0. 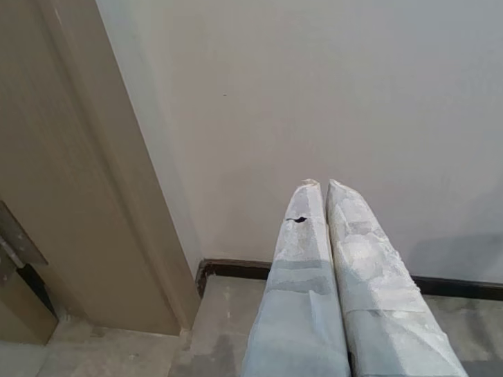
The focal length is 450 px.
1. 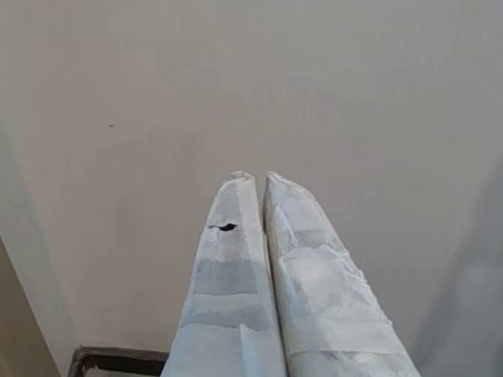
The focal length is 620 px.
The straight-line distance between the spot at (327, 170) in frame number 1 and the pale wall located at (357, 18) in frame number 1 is 6 inches.
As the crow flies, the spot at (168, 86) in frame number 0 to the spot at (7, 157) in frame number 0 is 9 inches.
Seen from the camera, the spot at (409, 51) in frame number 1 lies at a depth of 19 inches.
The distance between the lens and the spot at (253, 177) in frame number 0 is 30 inches.
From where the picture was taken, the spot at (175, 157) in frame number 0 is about 30 inches away.
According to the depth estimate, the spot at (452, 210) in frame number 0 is 29 inches from the camera.
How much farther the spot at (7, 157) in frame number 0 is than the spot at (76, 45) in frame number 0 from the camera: 4 inches.
